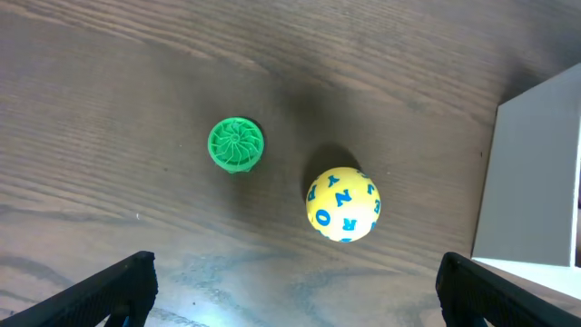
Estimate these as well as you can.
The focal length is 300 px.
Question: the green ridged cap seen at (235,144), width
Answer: I'd say 2.0 in.

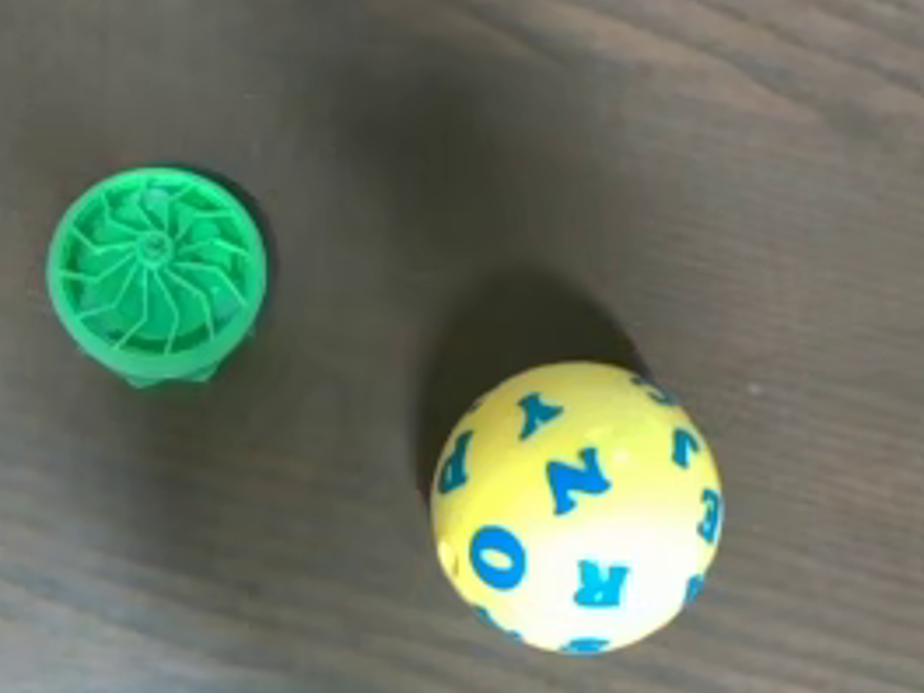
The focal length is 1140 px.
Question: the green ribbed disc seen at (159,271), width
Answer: I'd say 2.1 in.

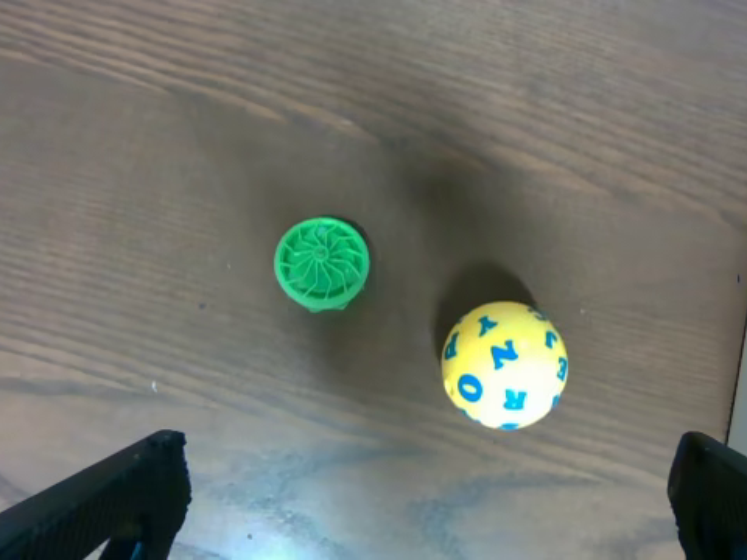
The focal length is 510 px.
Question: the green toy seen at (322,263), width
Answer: I'd say 2.0 in.

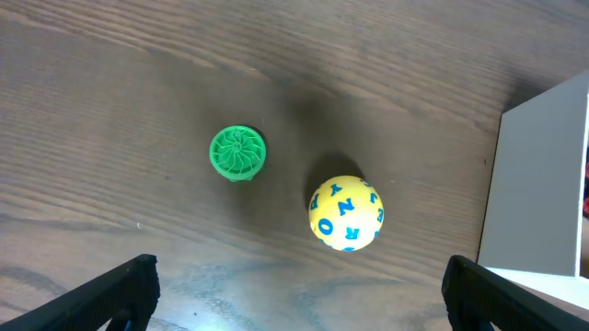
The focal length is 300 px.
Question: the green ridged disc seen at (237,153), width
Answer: I'd say 2.1 in.

